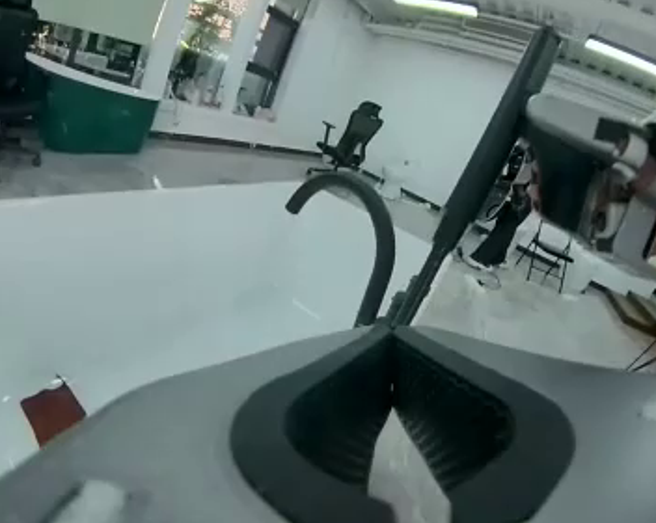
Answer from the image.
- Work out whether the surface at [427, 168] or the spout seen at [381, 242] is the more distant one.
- The surface at [427, 168]
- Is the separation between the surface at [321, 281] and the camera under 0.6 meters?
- No
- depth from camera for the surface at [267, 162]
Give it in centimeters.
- ~338.5 centimeters
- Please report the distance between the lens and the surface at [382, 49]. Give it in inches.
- ~144.5 inches
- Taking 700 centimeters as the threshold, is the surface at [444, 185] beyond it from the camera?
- No
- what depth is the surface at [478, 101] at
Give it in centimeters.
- ~309.8 centimeters
